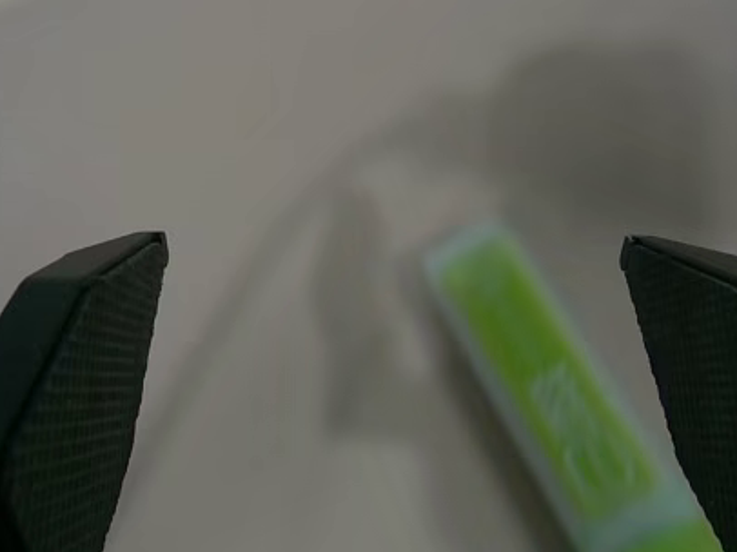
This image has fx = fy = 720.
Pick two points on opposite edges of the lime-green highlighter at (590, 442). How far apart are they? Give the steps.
Physical span ≈ 2.8 cm
Edges: (534, 475), (635, 417)
Span in pixels = sqrt((635 - 534)^2 + (475 - 417)^2) = 116 px
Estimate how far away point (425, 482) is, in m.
0.176
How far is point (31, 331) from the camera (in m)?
0.068
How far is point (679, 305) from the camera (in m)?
0.088
